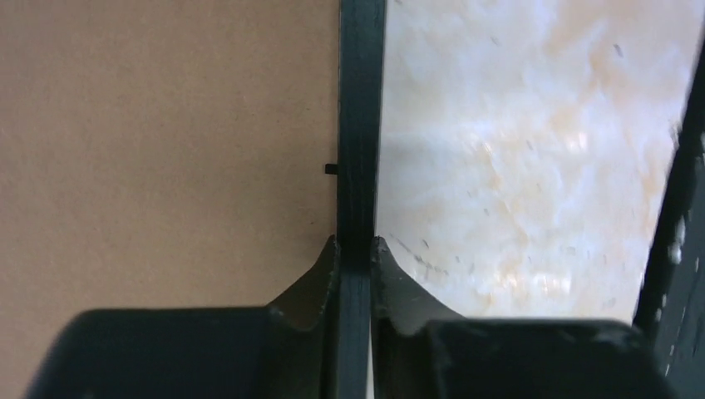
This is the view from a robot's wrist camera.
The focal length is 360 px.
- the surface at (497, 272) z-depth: 0.160 metres
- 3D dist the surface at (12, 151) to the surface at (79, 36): 0.066 metres
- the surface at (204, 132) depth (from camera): 0.150 metres
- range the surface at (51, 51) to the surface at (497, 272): 0.212 metres
